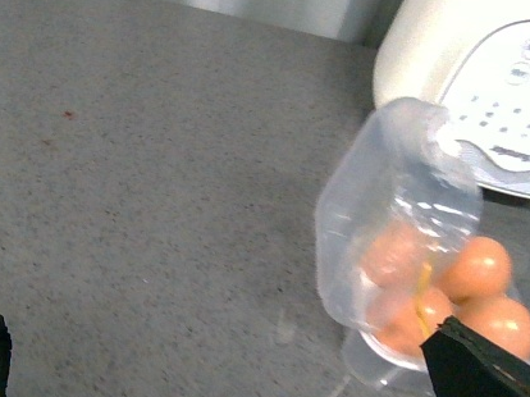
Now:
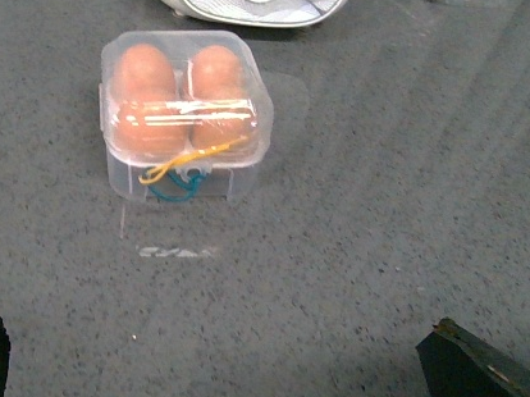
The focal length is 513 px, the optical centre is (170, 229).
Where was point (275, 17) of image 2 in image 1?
[523, 187]
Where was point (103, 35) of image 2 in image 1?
[328, 166]
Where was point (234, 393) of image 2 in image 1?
out of view
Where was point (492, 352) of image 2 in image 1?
on the gripper
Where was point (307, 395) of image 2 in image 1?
out of view
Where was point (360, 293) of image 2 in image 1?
out of view
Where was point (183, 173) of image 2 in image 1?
hidden
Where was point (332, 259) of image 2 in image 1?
out of view
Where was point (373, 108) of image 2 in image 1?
out of view
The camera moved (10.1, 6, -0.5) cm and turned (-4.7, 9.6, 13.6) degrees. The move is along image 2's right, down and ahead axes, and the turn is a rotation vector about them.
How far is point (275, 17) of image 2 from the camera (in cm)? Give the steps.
Same point in image 1: (523, 187)
Lens distortion: small
With the camera's turn undone = (523, 187) rotated by (4.7, -9.6, -13.6) degrees = (391, 84)
Disparity in x = 391 - 275 = 116 px
Pixels from centre = 391 - 170 = 221 px
Depth = (focal length * move right - pixels from centre * move ahead) / disparity = (513 * 10.1 - 221 * (-0.5)) / 116 = (5181.3 - (-110.5)) / 116 = 5291.8 / 116 = 45.6 cm
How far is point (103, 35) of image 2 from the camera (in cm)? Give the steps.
Same point in image 1: (328, 166)
Lens distortion: small
With the camera's turn undone = (328, 166) rotated by (4.7, -9.6, -13.6) degrees = (217, 101)
Disparity in x = 217 - 103 = 114 px
Pixels from centre = 217 - 170 = 47 px
Depth = (focal length * move right - pixels from centre * move ahead) / disparity = (513 * 10.1 - 47 * (-0.5)) / 114 = (5181.3 - (-23.5)) / 114 = 5204.8 / 114 = 45.7 cm
